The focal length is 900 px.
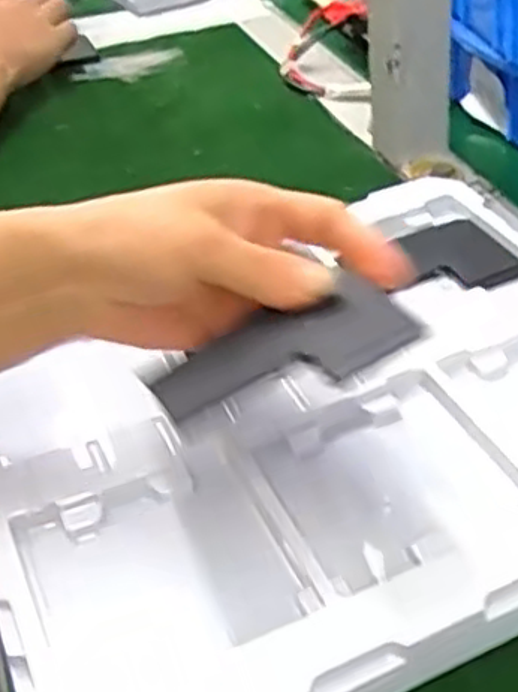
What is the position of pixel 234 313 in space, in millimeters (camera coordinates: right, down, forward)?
(-9, -12, 348)

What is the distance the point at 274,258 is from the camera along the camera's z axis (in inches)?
13.03

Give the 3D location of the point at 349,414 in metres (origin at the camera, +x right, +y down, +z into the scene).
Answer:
(0.041, 0.031, 0.406)

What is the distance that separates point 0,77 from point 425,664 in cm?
56.7

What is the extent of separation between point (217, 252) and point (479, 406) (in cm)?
15.1

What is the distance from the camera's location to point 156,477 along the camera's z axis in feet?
1.259

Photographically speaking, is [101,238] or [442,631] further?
[101,238]

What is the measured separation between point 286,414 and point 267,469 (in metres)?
0.027

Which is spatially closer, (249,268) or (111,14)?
(249,268)

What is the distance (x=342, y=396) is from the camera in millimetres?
405

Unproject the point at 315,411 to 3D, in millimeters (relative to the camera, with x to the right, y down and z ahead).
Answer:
(25, 29, 403)

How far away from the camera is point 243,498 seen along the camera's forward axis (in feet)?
1.238

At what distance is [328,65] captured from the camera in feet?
2.487

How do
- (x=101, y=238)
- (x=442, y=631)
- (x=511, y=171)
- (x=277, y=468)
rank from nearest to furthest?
(x=442, y=631)
(x=101, y=238)
(x=277, y=468)
(x=511, y=171)

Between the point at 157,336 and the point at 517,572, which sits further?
the point at 157,336

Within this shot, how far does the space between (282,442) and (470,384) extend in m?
0.095

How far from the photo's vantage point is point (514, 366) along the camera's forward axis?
42.7 cm

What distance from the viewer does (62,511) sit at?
1.225 ft

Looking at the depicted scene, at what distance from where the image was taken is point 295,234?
1.185ft

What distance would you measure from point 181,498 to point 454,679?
0.132 m

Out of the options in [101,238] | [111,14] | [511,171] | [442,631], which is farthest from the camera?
[111,14]

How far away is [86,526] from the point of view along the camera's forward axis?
0.373 meters

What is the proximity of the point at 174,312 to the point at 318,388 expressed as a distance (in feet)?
0.272
